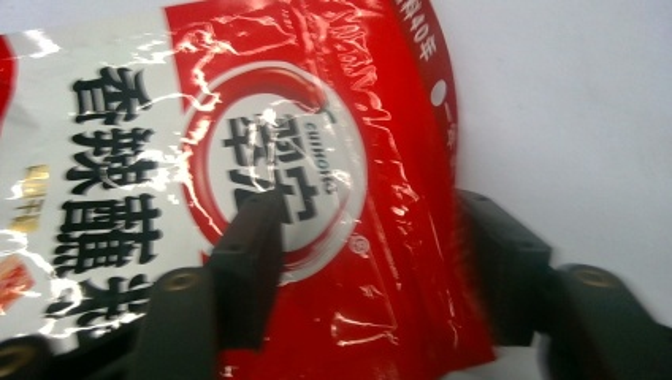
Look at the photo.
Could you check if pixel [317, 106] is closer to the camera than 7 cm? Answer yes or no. No
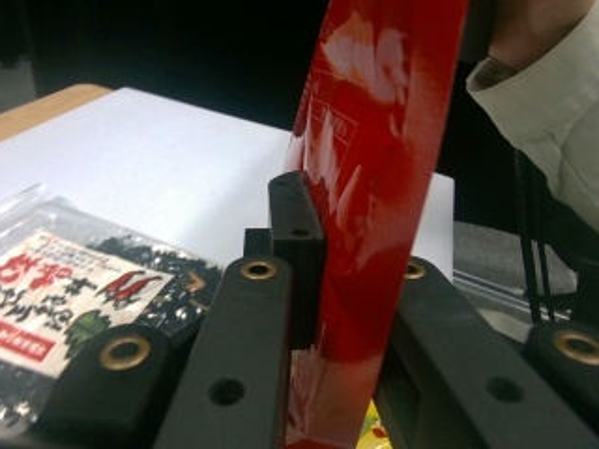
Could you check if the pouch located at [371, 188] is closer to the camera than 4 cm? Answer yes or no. No
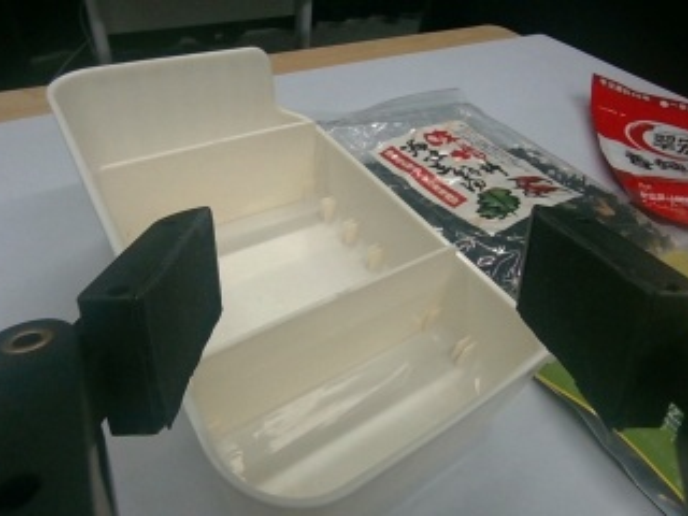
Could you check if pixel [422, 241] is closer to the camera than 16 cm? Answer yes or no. No
